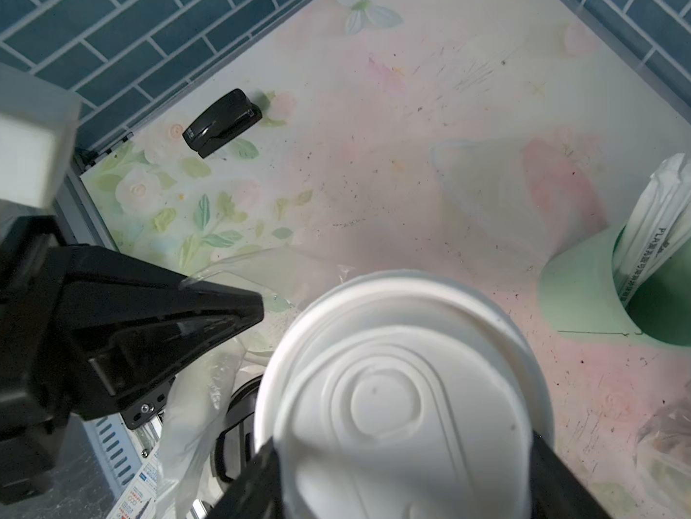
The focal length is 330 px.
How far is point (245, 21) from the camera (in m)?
0.530
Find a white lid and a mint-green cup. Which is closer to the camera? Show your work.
White lid: at (404, 431), depth: about 8.3 cm
Mint-green cup: at (688, 307), depth: about 30.3 cm
Depths: 8.3 < 30.3
Answer: white lid
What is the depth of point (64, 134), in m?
0.098
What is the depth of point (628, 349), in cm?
39.2
